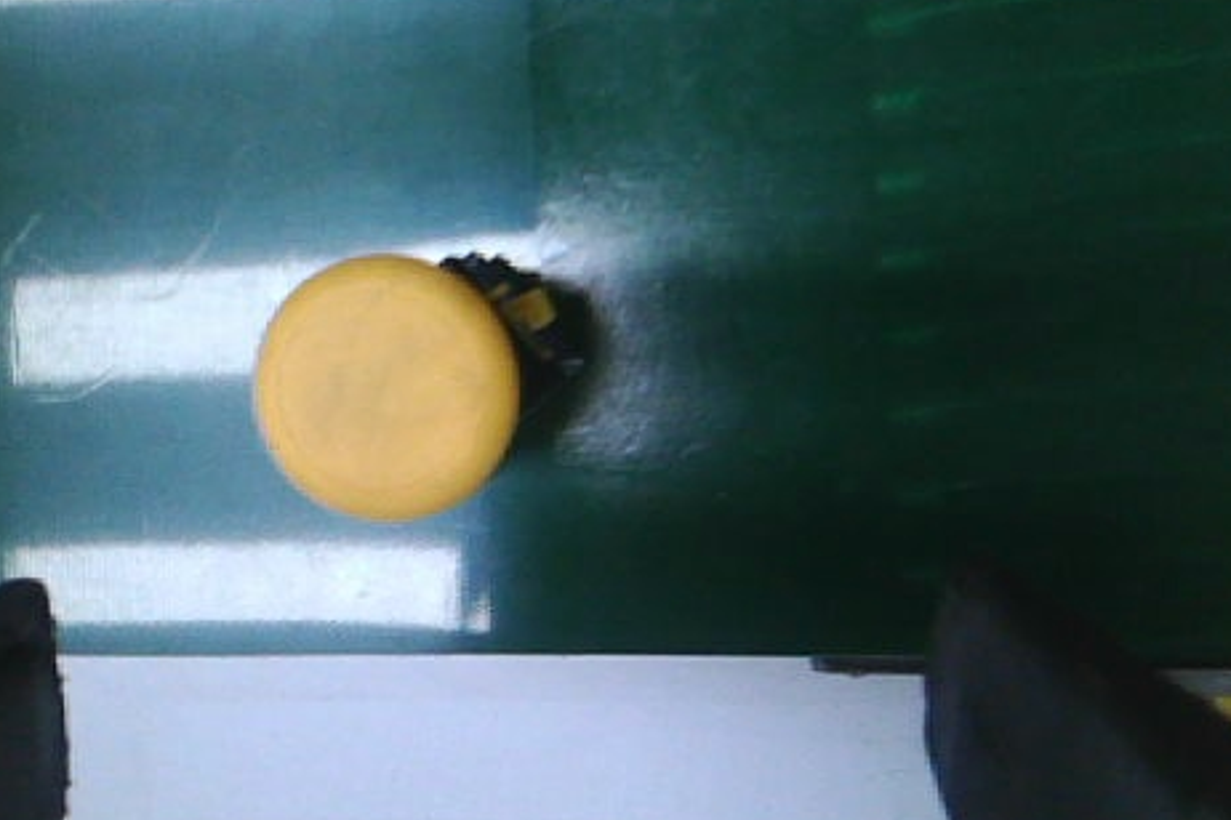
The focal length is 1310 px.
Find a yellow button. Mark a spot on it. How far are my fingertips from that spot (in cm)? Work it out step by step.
Where the fingertips would meet: pixel (523, 672), depth ≈ 11.7 cm
Yellow button: pixel (387, 382), depth ≈ 18.1 cm
Ahead = object depth − fingertip depth = 18.1 − 11.7 = 6.4 cm
Right of the fingertips ≈ -1.7 cm
Down from the fingertips ≈ -2.2 cm
Distance = √(ahead² + right² + down²) = √(6.4² + (-1.7)² + (-2.2)²) = 7.0 cm
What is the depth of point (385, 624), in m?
0.253
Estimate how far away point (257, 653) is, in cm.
25.7
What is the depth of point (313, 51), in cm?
25.5
